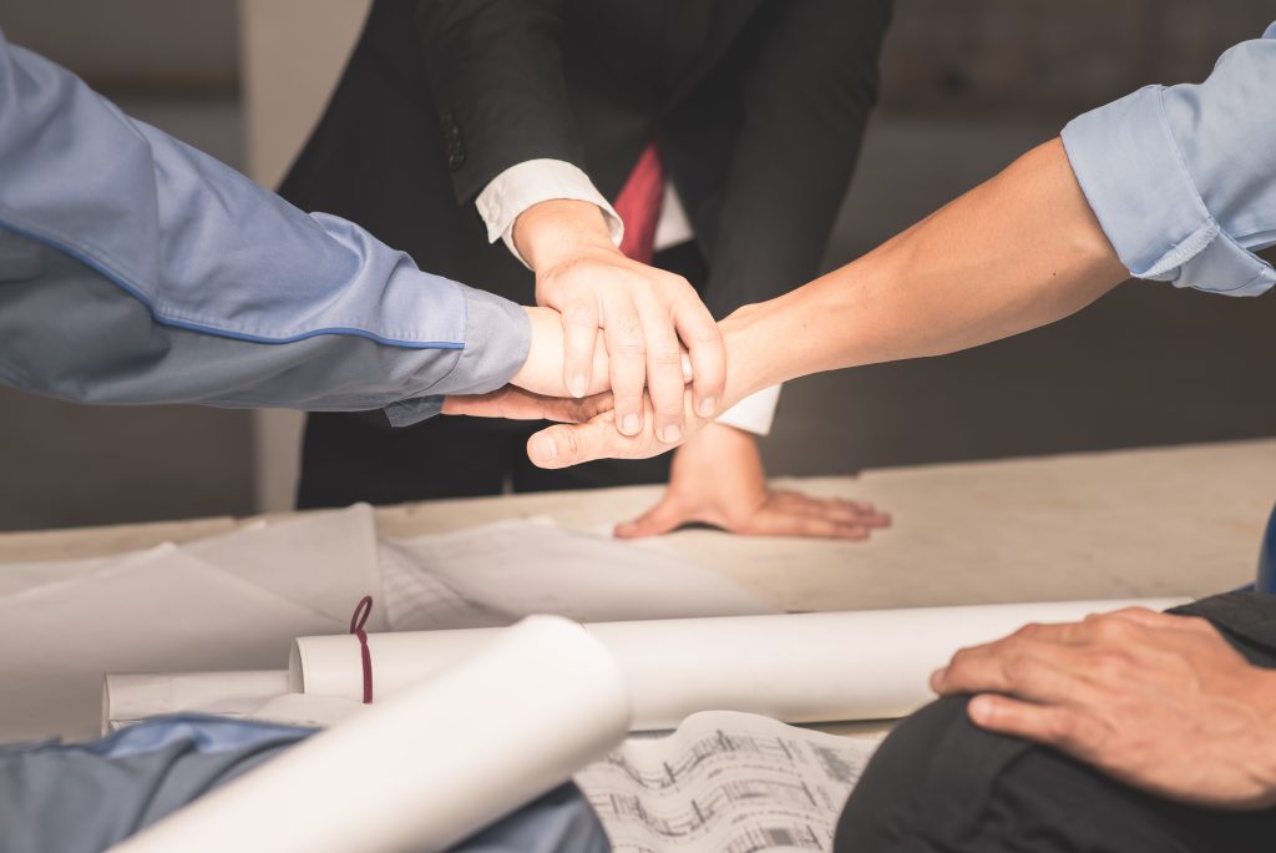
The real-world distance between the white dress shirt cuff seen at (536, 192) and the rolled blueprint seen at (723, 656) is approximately 0.33 meters.
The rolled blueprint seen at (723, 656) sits 1.31 meters from the camera.
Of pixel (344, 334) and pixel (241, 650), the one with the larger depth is pixel (241, 650).
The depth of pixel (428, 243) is 1.56 meters.
